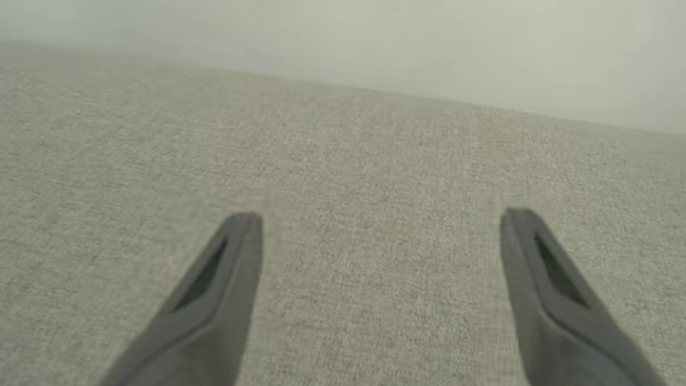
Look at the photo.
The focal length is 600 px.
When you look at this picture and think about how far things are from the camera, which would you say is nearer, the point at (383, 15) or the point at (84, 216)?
the point at (84, 216)

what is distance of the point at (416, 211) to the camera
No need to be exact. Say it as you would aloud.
twenty-five centimetres

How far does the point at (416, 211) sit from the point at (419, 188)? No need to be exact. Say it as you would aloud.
two centimetres

